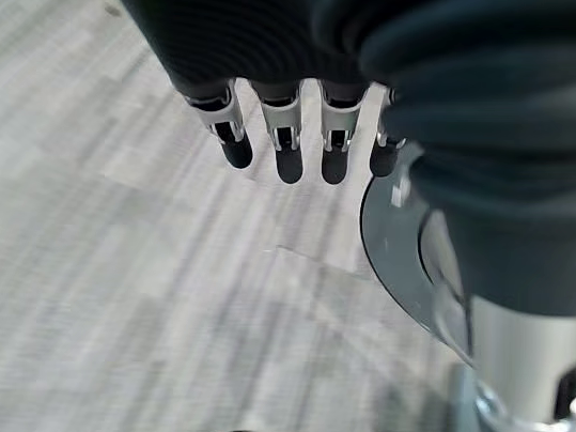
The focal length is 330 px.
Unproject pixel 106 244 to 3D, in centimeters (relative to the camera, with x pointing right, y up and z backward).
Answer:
(-35.7, -5.7, -69.9)

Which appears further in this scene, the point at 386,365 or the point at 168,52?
the point at 386,365

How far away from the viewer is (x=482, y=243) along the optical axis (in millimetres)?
64

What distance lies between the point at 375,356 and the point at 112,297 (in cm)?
53.6

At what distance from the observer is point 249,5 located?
68 mm

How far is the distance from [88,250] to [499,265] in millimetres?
758

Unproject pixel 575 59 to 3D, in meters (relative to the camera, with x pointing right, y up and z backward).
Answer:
(0.041, 0.022, -0.045)

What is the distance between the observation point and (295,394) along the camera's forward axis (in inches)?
24.74

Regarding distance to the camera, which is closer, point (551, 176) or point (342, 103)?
point (551, 176)

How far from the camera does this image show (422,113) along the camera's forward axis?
59 mm

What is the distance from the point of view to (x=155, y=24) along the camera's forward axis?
7.9 centimetres

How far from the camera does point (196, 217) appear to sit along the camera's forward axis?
0.759 m

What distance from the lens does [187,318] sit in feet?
2.158

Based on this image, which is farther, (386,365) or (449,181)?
(386,365)

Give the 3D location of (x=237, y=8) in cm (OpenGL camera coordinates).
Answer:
(-1.0, 4.2, -7.0)

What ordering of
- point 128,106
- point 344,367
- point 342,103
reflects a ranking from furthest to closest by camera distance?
point 128,106 > point 344,367 > point 342,103

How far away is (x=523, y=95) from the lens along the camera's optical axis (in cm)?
4.9

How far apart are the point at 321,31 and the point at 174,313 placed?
26.46 inches

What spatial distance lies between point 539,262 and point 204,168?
0.808 m

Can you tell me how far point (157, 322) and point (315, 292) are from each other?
31.7 cm

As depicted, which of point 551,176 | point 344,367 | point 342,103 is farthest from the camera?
point 344,367

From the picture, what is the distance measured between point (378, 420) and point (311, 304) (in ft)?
0.865

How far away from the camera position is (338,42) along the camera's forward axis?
0.063 m
